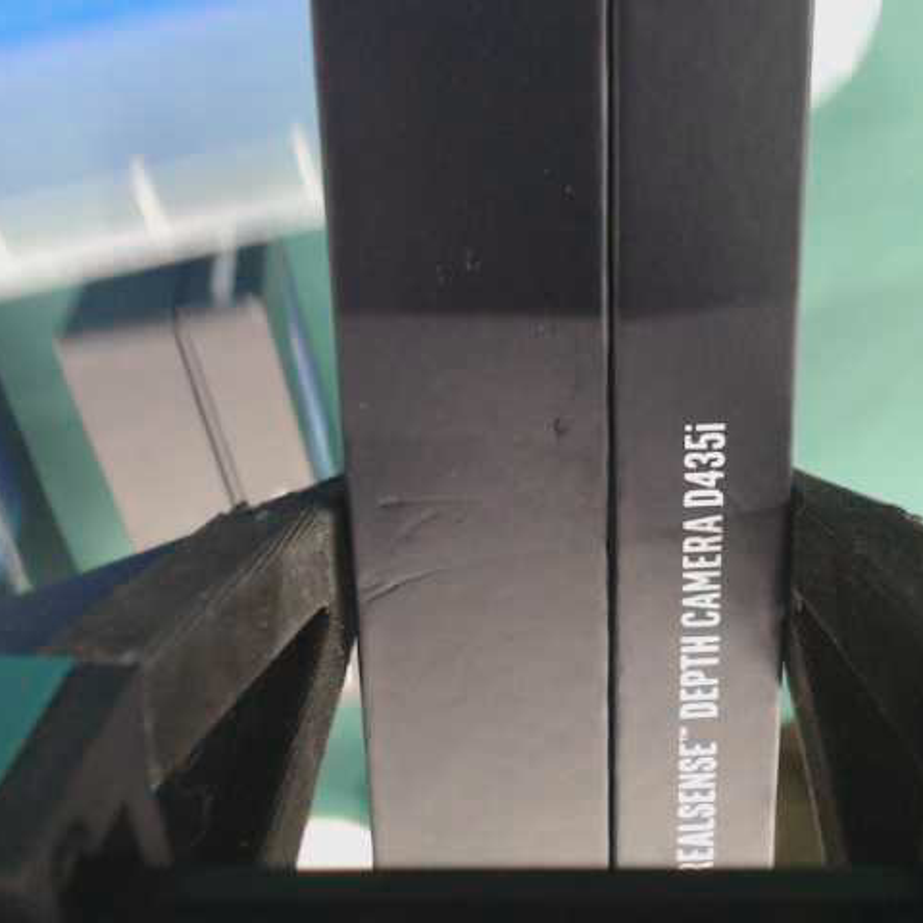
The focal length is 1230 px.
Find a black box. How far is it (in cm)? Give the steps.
Position in the image: (693, 510)
Edges: (614, 434), (789, 434)
Span in the image = 789 - 614 = 175 px
Physical span: about 2.1 cm
Distance from the camera = focal length * physical span / span in the image = 1230 * 2.1 / 175 = 14.8 cm
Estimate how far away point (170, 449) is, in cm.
33.6
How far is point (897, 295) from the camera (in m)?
0.459
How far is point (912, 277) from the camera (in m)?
0.456
